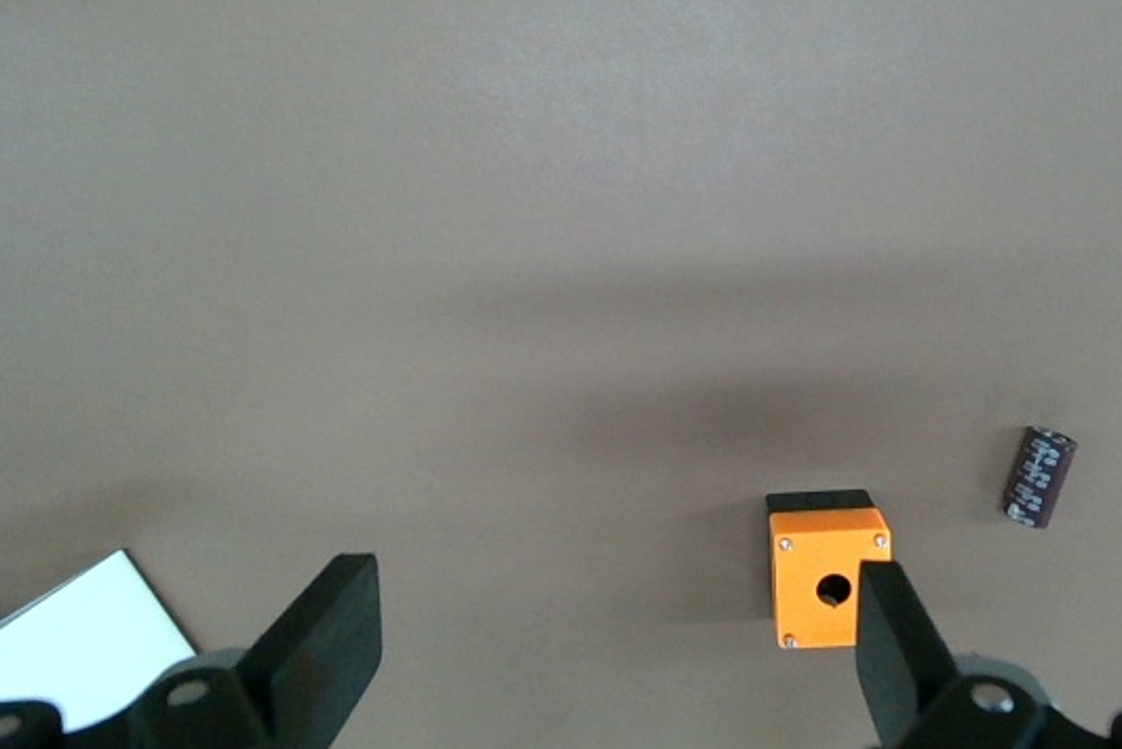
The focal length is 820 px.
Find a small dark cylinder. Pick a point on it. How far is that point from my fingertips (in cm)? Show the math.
Where the fingertips would meet: pixel (626, 581), depth ≈ 16.4 cm
Small dark cylinder: pixel (1036, 471), depth ≈ 53.9 cm
Ahead = object depth - fingertip depth = 53.9 - 16.4 = 37.5 cm
Right of the fingertips ≈ 24.7 cm
Down from the fingertips ≈ 6.5 cm
Total distance = √(ahead² + right² + down²) = √(37.5² + 24.7² + 6.5²) = 45.4 cm
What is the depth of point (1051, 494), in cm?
53.3
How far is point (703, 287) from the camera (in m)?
0.541
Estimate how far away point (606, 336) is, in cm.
54.7
